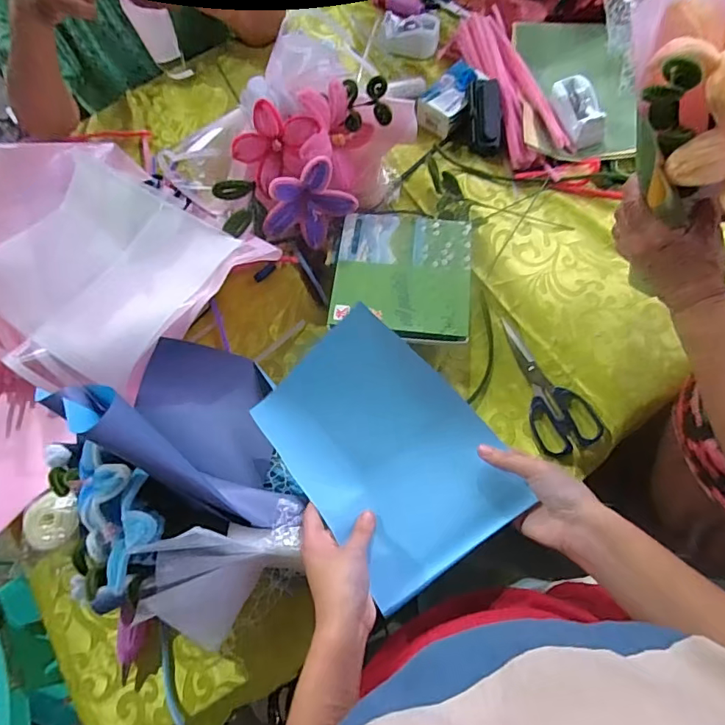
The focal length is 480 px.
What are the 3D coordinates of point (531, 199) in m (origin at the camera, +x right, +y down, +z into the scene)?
(0.241, -0.233, 0.694)

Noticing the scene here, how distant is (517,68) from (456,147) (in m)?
0.151

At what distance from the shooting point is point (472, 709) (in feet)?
0.830

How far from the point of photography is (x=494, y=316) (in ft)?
2.080

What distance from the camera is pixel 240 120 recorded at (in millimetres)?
662

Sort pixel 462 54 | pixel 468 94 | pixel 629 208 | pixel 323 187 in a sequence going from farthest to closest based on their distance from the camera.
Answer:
pixel 462 54 → pixel 468 94 → pixel 323 187 → pixel 629 208

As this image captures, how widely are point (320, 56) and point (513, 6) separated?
466mm

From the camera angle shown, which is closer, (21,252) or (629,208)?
(629,208)

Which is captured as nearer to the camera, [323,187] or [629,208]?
[629,208]

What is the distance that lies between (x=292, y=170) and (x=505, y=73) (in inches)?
15.04

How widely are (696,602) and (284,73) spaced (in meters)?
0.689

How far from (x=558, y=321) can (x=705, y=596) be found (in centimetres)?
35.0

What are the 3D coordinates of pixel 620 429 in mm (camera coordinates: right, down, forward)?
(304, 79, 571)

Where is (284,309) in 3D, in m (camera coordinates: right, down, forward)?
(-0.105, -0.071, 0.651)

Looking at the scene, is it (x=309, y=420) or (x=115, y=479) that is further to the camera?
(x=309, y=420)

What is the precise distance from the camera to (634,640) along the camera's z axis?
0.997 ft

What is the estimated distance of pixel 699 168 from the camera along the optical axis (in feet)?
1.236

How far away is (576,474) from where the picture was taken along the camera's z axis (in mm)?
554

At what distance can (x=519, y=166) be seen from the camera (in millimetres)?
714

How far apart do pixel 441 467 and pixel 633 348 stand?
0.315 metres

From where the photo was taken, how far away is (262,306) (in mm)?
658

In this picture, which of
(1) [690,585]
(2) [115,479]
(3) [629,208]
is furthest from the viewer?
(3) [629,208]

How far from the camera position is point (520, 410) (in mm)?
592
